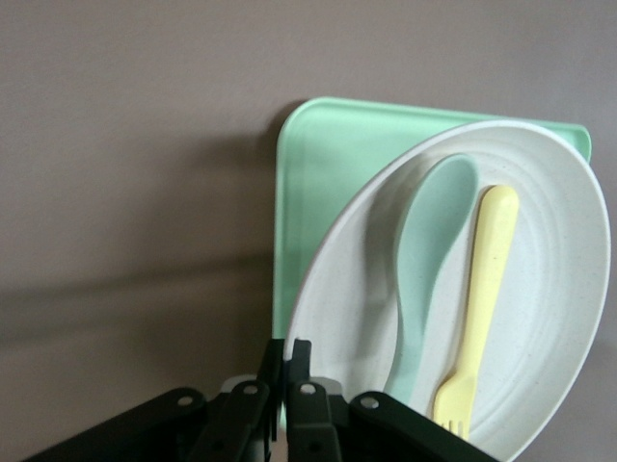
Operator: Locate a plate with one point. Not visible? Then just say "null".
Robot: (549,326)
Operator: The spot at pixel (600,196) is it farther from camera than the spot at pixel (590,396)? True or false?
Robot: False
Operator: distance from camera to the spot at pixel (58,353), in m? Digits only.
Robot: 0.221
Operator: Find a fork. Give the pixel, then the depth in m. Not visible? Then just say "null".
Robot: (481,288), 0.172 m
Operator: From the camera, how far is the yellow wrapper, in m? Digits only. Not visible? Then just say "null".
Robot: null
